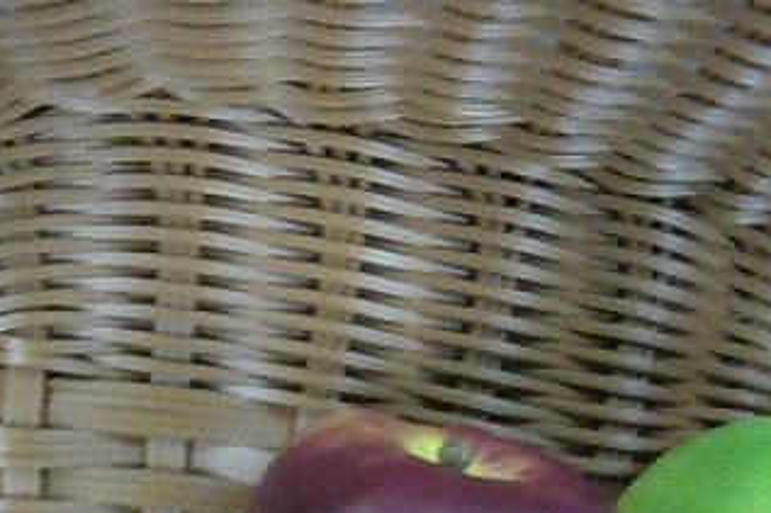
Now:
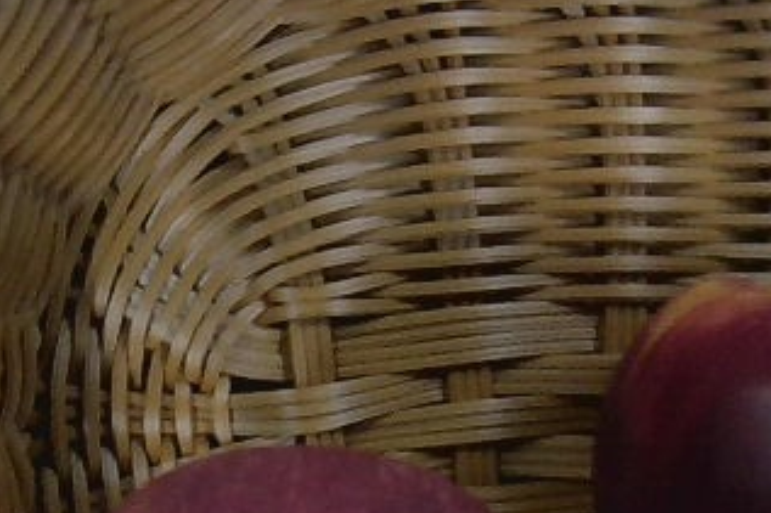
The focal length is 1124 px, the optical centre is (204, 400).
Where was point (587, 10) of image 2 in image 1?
[326, 151]
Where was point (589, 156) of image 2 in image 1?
[307, 279]
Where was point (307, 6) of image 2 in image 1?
[66, 94]
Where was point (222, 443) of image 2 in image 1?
out of view
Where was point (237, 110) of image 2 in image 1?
out of view
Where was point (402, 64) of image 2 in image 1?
[149, 162]
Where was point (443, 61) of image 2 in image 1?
[187, 168]
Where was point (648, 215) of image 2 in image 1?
[352, 341]
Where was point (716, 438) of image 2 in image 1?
out of view
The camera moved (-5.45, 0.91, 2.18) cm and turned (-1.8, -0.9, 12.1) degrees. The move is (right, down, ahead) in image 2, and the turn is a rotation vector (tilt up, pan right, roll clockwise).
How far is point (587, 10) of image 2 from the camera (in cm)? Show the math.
In image 1: (326, 151)
Lens distortion: small
Corrected for the turn = (326, 151) rotated by (1.8, 0.9, -12.1) degrees = (286, 91)
Disparity in x = 286 − 587 = -301 px
Pixels from centre = 286 − 204 = 82 px
Depth = (focal length × move right − pixels from centre × move ahead) / disparity = (1124 × (-5.45) − 82 × 2.18) / (-301) = (-6125.8 − 178.76) / (-301) = -6304.56 / (-301) = 20.9 cm
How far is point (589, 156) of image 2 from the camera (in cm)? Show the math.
In image 1: (307, 279)
Lens distortion: small
Corrected for the turn = (307, 279) rotated by (1.8, 0.9, -12.1) degrees = (294, 222)
Disparity in x = 294 − 589 = -295 px
Pixels from centre = 294 − 204 = 90 px
Depth = (focal length × move right − pixels from centre × move ahead) / disparity = (1124 × (-5.45) − 90 × 2.18) / (-295) = (-6125.8 − 196.2) / (-295) = -6322 / (-295) = 21.4 cm
